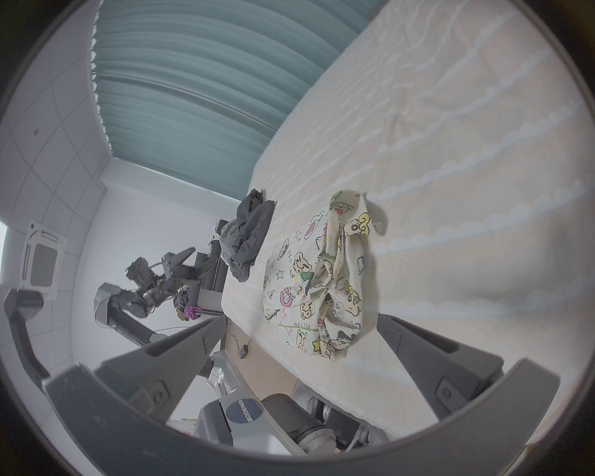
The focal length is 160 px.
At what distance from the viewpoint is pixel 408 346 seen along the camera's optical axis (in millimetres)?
56

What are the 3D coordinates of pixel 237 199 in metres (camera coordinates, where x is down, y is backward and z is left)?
(-0.700, -2.827, 1.092)

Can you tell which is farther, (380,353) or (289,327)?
(289,327)

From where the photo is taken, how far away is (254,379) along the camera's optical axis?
124.6cm

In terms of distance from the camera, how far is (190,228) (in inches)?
96.12

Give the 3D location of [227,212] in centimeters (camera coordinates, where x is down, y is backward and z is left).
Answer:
(-44.7, -272.8, 124.8)

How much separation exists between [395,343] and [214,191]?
3.083 meters

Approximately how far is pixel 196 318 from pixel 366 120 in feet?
9.363

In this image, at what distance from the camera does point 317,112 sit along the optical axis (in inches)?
22.33

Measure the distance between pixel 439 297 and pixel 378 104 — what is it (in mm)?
376

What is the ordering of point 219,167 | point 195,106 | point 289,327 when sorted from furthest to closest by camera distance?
point 219,167, point 195,106, point 289,327

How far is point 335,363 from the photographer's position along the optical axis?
199 mm

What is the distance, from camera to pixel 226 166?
204.2 cm

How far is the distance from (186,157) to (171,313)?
2422mm

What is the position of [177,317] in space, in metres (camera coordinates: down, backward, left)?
(1.305, -2.104, 1.975)

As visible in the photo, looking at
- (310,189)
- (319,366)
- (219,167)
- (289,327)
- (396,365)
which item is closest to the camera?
(396,365)

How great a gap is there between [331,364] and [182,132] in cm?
237.5

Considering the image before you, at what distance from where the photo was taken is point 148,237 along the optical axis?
2.058 metres

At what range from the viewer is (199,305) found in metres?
2.230

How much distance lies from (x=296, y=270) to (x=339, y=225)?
136mm

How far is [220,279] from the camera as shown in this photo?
7.837 ft

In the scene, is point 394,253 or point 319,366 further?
point 319,366
